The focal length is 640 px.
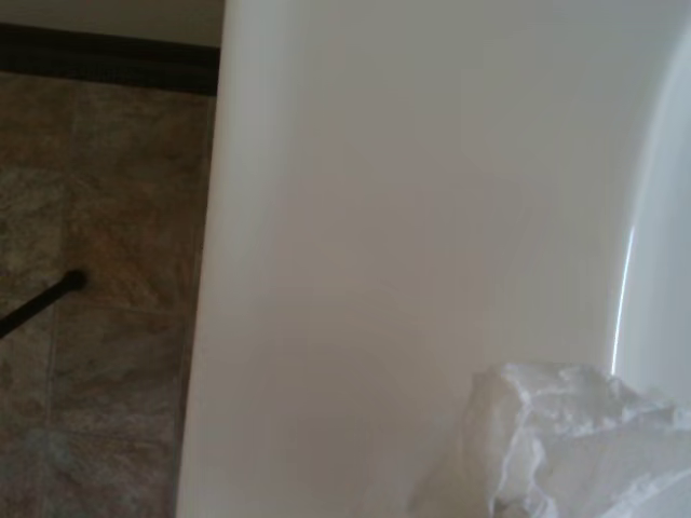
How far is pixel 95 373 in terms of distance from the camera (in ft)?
3.30

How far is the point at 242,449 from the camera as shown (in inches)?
6.69

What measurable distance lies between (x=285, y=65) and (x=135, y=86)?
0.90 m

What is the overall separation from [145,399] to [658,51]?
0.97 m

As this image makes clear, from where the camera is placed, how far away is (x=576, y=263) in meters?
0.17

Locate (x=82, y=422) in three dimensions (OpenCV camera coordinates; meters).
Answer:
(-0.422, 0.248, 1.013)

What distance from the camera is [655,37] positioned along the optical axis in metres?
0.16

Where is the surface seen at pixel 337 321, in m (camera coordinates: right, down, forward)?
(-0.005, 0.015, 0.169)

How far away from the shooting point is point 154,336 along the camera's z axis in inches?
39.49

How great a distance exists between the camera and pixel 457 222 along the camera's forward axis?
0.550ft

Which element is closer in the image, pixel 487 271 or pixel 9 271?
pixel 487 271

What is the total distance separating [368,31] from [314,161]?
35 millimetres

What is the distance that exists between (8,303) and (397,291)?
1.00 metres

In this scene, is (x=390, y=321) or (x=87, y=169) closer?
(x=390, y=321)

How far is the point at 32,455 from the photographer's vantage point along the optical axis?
3.352ft

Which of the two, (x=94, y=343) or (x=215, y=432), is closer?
(x=215, y=432)

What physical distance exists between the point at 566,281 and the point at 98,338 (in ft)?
3.13

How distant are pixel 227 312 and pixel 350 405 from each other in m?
0.04

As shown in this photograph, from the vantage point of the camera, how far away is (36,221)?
1.00m

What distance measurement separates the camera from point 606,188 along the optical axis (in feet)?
0.55

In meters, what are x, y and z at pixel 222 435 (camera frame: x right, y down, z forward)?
(-0.034, 0.045, 0.170)
